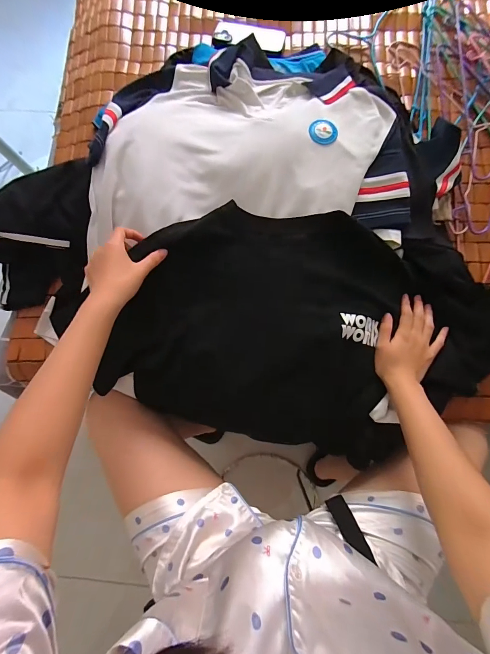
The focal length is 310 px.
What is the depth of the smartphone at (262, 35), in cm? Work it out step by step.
Opposite edges: (213, 32), (285, 43)
Physical size across the line of sight ≈ 15.3 cm
Apparent size = √((285 − 213)² + (43 − 32)²) = 73 px
Distance = focal length × physical size ÷ apparent size = 310 × 15.3 ÷ 73 = 65.0 cm
